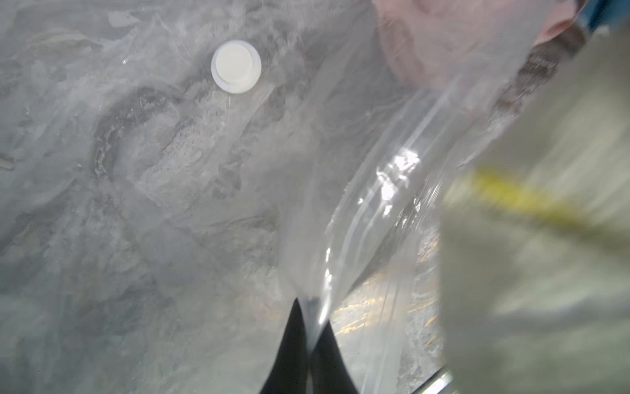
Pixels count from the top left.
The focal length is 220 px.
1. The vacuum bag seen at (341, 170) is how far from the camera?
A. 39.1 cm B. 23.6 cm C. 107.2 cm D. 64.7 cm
B.
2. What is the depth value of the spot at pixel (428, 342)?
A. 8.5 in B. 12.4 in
A.
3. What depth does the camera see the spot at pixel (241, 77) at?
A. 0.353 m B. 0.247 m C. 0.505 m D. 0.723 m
B.
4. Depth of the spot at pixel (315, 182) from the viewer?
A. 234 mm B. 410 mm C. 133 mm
A.
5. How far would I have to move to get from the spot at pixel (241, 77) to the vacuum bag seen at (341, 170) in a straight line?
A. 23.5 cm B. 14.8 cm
B.
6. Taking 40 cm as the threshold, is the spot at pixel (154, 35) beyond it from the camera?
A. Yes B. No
B.
